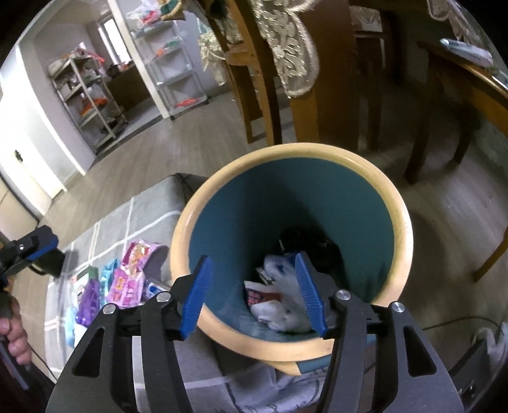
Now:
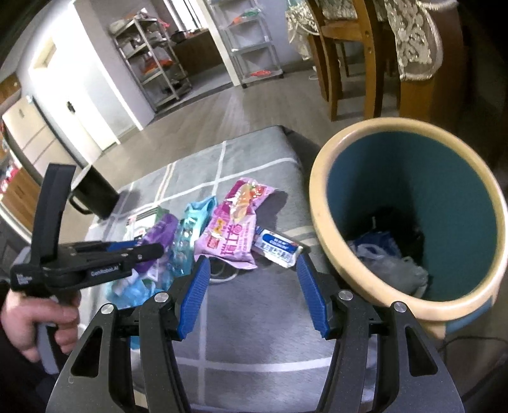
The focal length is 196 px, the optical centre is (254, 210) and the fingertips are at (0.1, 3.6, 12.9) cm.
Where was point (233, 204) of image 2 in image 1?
[128, 264]
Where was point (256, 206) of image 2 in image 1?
[143, 264]
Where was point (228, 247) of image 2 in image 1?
[127, 299]
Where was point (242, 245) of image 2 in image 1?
[135, 296]
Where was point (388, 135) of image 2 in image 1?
[261, 167]
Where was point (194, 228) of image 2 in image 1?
[105, 286]
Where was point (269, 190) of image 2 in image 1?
[152, 248]
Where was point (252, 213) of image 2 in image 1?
[140, 271]
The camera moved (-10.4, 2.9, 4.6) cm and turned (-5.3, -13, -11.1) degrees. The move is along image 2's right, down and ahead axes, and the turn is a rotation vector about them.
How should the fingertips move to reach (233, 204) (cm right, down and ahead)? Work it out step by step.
Same point in image 1: (128, 264)
Lens distortion: too large to triangulate
Estimated depth ≈ 21.0 cm
Right of the camera = (x − centre x) × depth ÷ focal length = (233 − 254) × 21.0 ÷ 196 = -2.2 cm
Down from the camera = (y − centre y) × depth ÷ focal length = (204 − 210) × 21.0 ÷ 196 = -0.6 cm
Offset = (right, down, depth) − fingertips = (-2.2, -0.6, 21.0) − (0.1, 3.6, 12.9) = (-2.3, -4.2, 8.1) cm
Between the fingers? no
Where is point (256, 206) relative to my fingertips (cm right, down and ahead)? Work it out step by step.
Same point in image 1: (143, 264)
Lens distortion: too large to triangulate
Estimated depth ≈ 20.8 cm
Right of the camera = (x − centre x) × depth ÷ focal length = (256 − 254) × 20.8 ÷ 196 = 0.2 cm
Down from the camera = (y − centre y) × depth ÷ focal length = (206 − 210) × 20.8 ÷ 196 = -0.4 cm
Offset = (right, down, depth) − fingertips = (0.2, -0.4, 20.8) − (0.1, 3.6, 12.9) = (0.1, -4.0, 7.9) cm
Between the fingers? no
